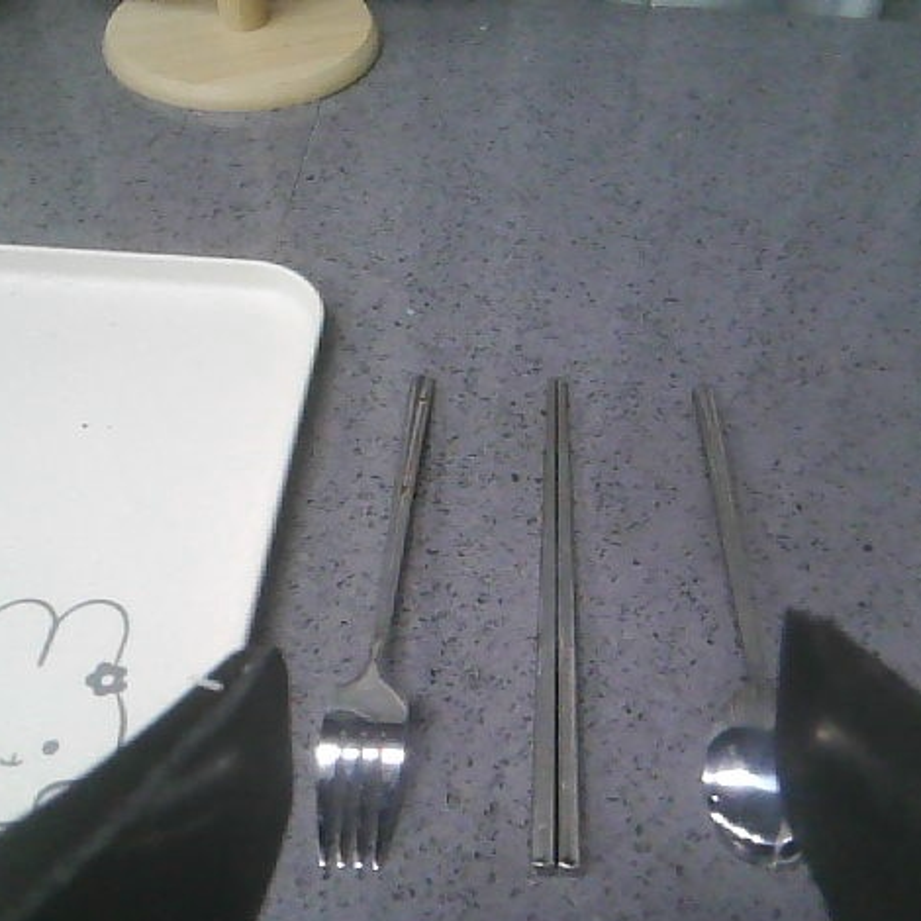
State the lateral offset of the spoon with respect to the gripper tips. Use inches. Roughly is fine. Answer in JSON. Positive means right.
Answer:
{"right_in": 2}
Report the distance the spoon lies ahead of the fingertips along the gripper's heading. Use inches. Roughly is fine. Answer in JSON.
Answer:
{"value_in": 5}
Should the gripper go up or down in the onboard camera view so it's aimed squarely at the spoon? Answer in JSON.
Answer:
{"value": "down"}
